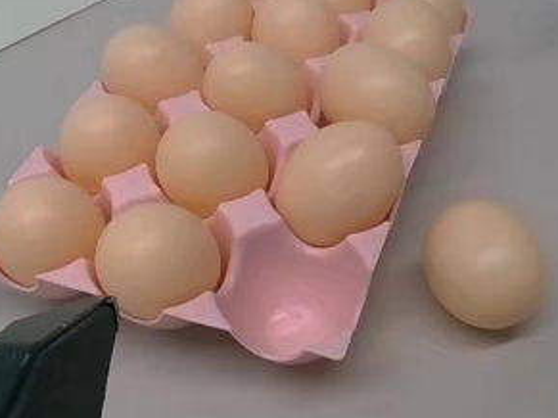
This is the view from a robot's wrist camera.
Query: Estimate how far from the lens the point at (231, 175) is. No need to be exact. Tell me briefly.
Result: About 26 centimeters from the camera.
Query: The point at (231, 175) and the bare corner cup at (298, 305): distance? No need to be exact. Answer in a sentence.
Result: It comes to 5 centimeters.
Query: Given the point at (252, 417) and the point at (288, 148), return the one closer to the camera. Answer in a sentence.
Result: I'd say the point at (252, 417).
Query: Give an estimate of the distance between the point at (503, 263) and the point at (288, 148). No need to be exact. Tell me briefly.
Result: Straight line: 9 centimeters.
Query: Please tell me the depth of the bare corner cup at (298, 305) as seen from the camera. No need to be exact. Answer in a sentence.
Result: Its depth is about 25 centimeters.
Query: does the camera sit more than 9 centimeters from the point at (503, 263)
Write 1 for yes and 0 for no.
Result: 1
